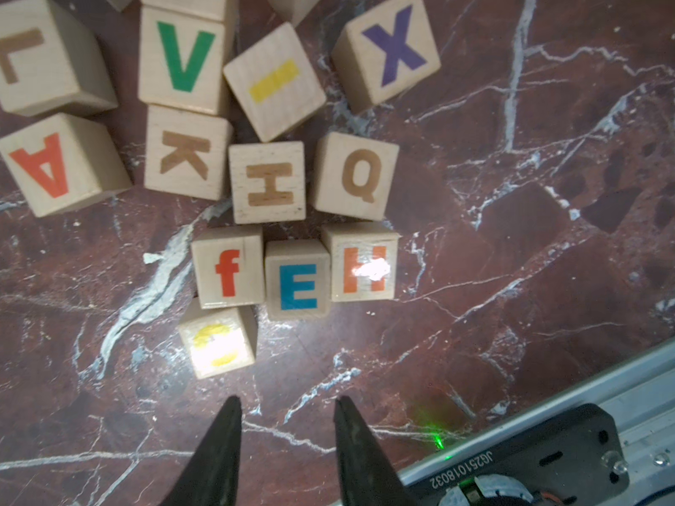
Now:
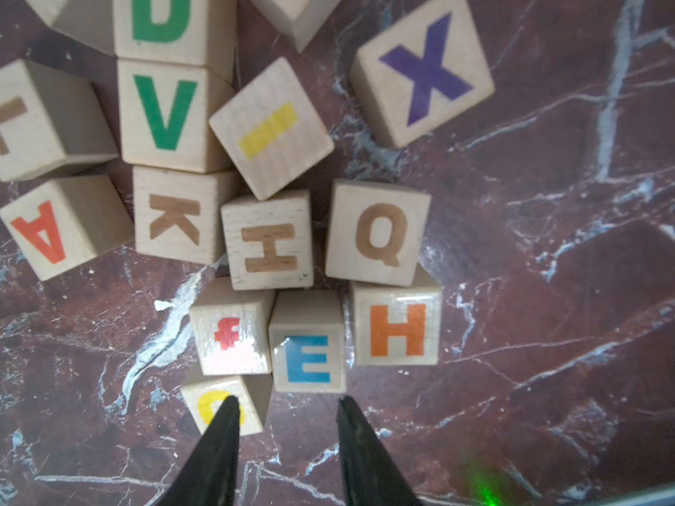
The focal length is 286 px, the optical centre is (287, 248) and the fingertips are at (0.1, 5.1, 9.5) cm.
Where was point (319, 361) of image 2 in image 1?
[308, 288]
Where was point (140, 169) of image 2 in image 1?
[155, 107]
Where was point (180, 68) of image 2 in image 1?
[201, 21]
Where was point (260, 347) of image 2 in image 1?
[257, 279]
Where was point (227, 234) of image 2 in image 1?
[233, 171]
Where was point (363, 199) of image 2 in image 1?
[349, 145]
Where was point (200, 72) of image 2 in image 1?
[219, 26]
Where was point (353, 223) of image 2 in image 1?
[340, 164]
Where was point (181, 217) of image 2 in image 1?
[192, 153]
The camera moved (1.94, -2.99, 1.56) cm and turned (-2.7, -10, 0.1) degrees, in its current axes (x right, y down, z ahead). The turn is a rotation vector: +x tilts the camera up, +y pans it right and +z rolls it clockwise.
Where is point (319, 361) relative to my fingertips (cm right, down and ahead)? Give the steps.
Match in image 1: (308, 288)
Lens distortion: small
With the camera's turn undone = (308, 288) rotated by (2.7, 10, -0.1) degrees = (359, 275)
Shift in y = 275 - 361 = -86 px
Pixels from centre = 275 - 248 = 27 px
Depth = (focal length * move down - pixels from centre * move ahead) / shift = (286 * (-2.99) - 27 * 1.56) / (-86) = (-855.14 - 42.12) / (-86) = -897.26 / (-86) = 10.4 cm
Right of the camera: about 1.2 cm
Down from the camera: about 3.9 cm
Offset = (right, down, depth) - fingertips = (1.2, 3.9, 10.4) - (0.1, 5.1, 9.5) = (1.1, -1.2, 0.9) cm
Between the fingers? maybe
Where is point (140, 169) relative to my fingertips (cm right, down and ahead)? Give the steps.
Match in image 1: (155, 107)
Lens distortion: small, but non-square pixels can throw off triangulation
Estimated depth: about 9.7 cm
Right of the camera: about -5.0 cm
Down from the camera: about -2.5 cm
Offset = (right, down, depth) - fingertips = (-5.0, -2.5, 9.7) - (0.1, 5.1, 9.5) = (-5.1, -7.6, 0.2) cm
Between the fingers? no
